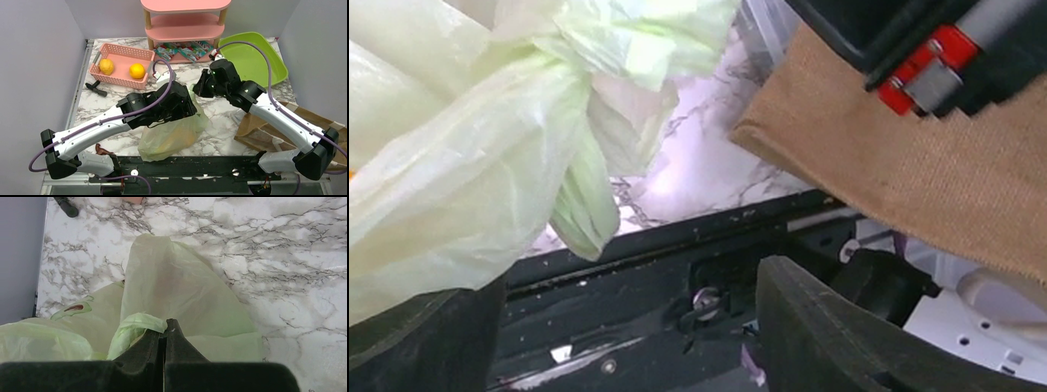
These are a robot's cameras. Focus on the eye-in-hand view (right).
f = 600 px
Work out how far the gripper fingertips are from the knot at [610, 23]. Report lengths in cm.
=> It's 6.2 centimeters.
